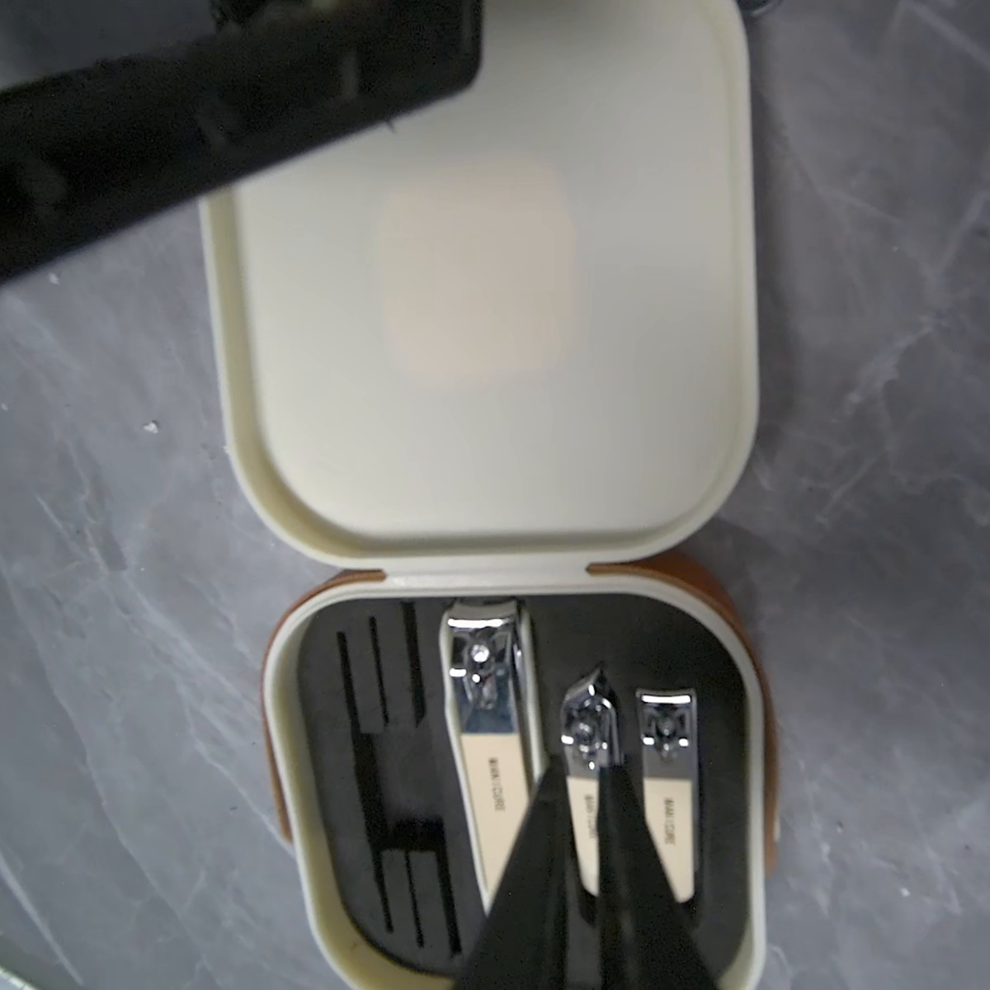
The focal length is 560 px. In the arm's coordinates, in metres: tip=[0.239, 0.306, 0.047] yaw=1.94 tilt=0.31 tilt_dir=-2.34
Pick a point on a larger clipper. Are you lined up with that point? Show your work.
Larger clipper: at (489, 736)
Spot straight below the gripper: (572, 727)
Error right in the picture ≈ -0.018 m
Error up in the picture ≈ -0.004 m
Picture right, in the arm's axes = (cos(yaw), sin(yaw)) = (cos(1.94), sin(1.94)) = (-0.361, 0.933)
Picture up, in the arm's axes = (-sin(yaw), cos(yaw)) = (-0.933, -0.361)
Move = error right × picture right + error up × picture up = -0.018 × (-0.361, 0.933) + (-0.004) × (-0.933, -0.361) = (0.010, -0.015) m
New position = tip + move = (0.239, 0.306) + (0.010, -0.015) = (0.249, 0.291) m
Distance to move = √(0.010² + (-0.015)²) = 0.018 m
Lined up (within 0.02 m)? 0.018 < 0.02, so yes
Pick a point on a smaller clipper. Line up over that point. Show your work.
Smaller clipper: at (667, 773)
Spot straight below the gripper: (572, 727)
Error right in the picture ≈ 0.020 m
Error up in the picture ≈ -0.008 m
Picture right, in the arm's axes = (cos(yaw), sin(yaw)) = (cos(1.94), sin(1.94)) = (-0.361, 0.933)
Picture up, in the arm's axes = (-sin(yaw), cos(yaw)) = (-0.933, -0.361)
Move = error right × picture right + error up × picture up = 0.020 × (-0.361, 0.933) + (-0.008) × (-0.933, -0.361) = (0.000, 0.022) m
New position = tip + move = (0.239, 0.306) + (0.000, 0.022) = (0.239, 0.328) m
Distance to move = √(0.000² + 0.022²) = 0.022 m
Lined up before moving (within 0.02 m)? 0.022 ≥ 0.02, so no
